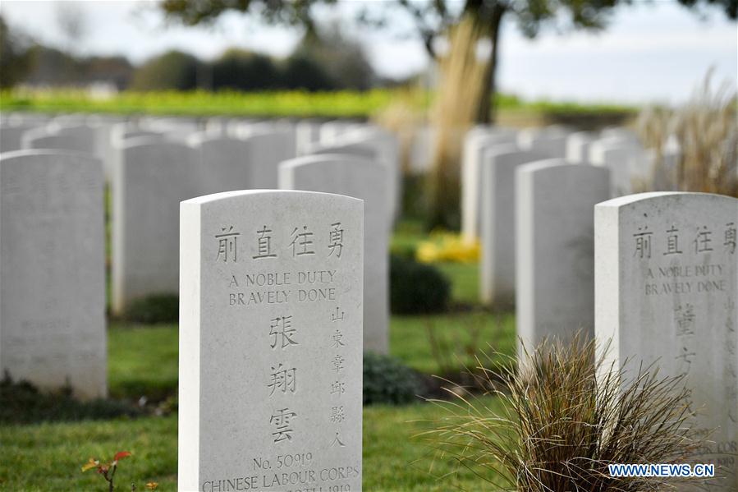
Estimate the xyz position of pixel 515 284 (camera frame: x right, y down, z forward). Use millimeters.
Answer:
(1541, 407, 10688)

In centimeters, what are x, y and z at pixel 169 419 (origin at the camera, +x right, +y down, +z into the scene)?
(-125, 108, 633)

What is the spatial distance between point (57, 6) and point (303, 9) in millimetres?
43554

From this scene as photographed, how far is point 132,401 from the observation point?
22.9ft

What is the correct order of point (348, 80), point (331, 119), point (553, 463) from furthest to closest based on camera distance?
point (348, 80) → point (331, 119) → point (553, 463)

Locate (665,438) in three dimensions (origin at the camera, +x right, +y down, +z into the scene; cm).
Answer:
(126, 82, 430)

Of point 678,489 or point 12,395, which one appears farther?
point 12,395

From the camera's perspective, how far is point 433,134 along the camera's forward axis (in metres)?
15.2

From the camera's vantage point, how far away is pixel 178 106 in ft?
113

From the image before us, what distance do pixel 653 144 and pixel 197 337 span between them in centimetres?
660

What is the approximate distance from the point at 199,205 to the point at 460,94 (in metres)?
11.6

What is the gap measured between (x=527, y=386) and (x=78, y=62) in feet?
193

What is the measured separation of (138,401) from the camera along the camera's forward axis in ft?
22.9

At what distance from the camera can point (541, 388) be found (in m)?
4.32

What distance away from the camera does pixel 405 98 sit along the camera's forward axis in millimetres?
19109

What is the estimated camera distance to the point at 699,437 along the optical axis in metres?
4.90

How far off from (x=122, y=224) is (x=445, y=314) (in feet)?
10.6

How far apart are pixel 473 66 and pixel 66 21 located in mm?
49754

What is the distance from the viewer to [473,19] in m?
15.2

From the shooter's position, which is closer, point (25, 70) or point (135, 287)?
point (135, 287)

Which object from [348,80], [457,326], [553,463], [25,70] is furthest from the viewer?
[348,80]

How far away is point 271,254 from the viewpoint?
13.4 feet

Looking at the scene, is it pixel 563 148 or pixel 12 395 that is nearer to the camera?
pixel 12 395
